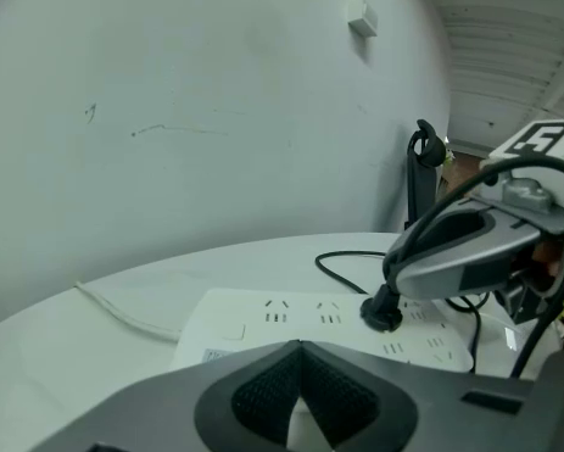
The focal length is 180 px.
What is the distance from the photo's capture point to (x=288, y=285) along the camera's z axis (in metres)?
0.218

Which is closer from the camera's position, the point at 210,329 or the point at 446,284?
the point at 446,284

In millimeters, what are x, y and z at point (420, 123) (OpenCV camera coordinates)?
(542, -435, 587)

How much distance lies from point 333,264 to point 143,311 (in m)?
0.256

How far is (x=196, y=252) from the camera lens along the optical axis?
290 mm

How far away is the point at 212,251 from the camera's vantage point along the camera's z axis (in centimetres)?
29.5

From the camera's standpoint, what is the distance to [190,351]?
108 mm

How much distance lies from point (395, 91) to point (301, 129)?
1.792 ft

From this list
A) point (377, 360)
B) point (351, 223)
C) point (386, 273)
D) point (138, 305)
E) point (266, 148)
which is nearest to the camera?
point (377, 360)

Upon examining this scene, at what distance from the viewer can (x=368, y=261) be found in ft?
0.933

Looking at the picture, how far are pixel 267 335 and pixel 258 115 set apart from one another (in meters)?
0.338

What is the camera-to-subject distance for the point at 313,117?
1.257 feet

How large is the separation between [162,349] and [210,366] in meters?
0.101

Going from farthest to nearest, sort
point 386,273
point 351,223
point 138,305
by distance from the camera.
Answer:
1. point 351,223
2. point 138,305
3. point 386,273

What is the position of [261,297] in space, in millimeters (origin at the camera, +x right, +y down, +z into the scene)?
(-19, 62, 152)

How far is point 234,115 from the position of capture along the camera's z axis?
0.285 m

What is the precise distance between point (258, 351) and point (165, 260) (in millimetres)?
248

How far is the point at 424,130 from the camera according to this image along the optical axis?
1.945 ft

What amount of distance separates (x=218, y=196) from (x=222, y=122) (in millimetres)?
121

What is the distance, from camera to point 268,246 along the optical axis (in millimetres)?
323

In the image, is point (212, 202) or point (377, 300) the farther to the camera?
point (212, 202)

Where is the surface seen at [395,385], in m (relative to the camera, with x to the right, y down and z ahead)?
(0.040, 0.056, 0.043)

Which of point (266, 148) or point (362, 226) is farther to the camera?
point (362, 226)
